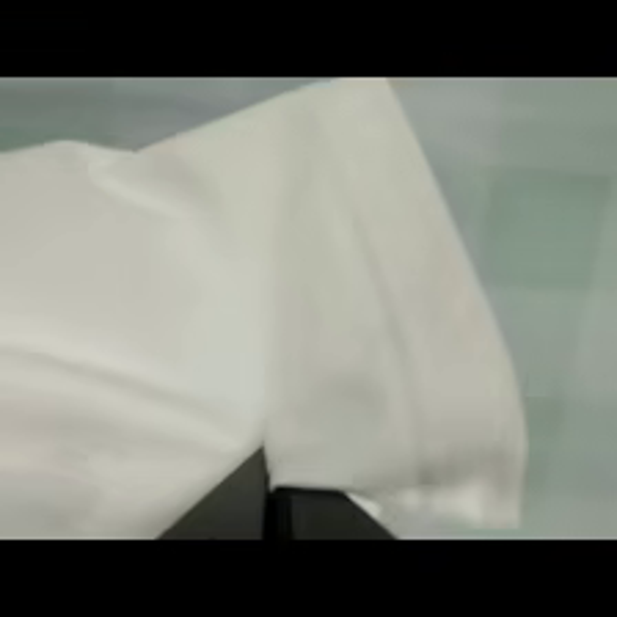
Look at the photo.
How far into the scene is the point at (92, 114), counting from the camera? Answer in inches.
8.0 inches

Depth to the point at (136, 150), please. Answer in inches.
8.2 inches

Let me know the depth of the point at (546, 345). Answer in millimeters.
234 millimeters

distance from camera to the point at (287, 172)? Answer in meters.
0.212 meters

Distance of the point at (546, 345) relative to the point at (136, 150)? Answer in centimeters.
16.2 centimeters

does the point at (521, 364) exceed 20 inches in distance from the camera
No

